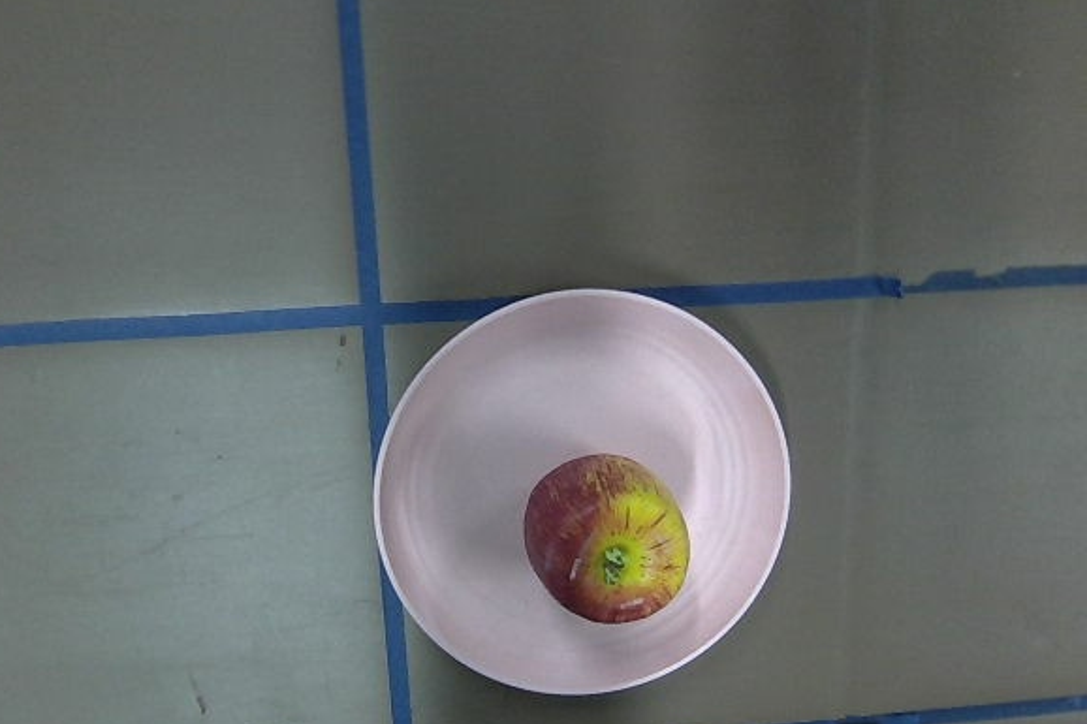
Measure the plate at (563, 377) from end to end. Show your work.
Real span ≈ 19.0 cm
Opposite edges: (375, 491), (788, 491)
Span in the image = 788 − 375 = 413 px
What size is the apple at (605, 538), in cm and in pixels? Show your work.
Real span ≈ 7.3 cm
Opposite edges: (568, 463), (644, 615)
Span in the image = √((644 − 568)² + (615 − 463)²) = 170 px
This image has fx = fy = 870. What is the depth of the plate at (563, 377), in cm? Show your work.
Distance from the camera = focal length × real span / span in the image = 870 × 19.0 / 413 = 40.0 cm
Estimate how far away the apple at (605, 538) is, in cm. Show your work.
Distance from the camera = focal length × real span / span in the image = 870 × 7.3 / 170 = 37.4 cm
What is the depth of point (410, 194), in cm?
37.9
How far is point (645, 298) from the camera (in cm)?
37.9
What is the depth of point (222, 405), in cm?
38.8
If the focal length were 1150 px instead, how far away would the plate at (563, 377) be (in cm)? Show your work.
Distance from the camera = focal length × real span / span in the image = 1150 × 19.0 / 413 = 52.9 cm
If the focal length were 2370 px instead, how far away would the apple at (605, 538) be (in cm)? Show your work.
Distance from the camera = focal length × real span / span in the image = 2370 × 7.3 / 170 = 101.8 cm
